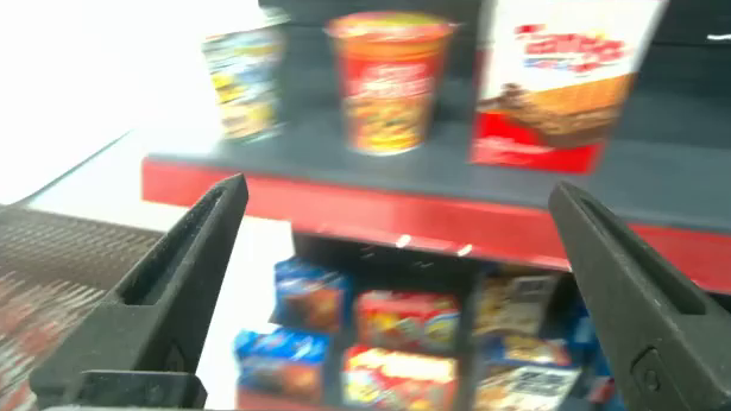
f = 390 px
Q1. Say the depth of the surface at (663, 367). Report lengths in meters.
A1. The camera is 0.073m from the surface at (663, 367).

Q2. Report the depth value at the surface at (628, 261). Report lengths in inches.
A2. About 3.5in from the camera.

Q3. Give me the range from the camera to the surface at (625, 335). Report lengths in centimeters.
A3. 8.6cm from the camera.

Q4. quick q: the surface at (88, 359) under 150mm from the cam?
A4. yes

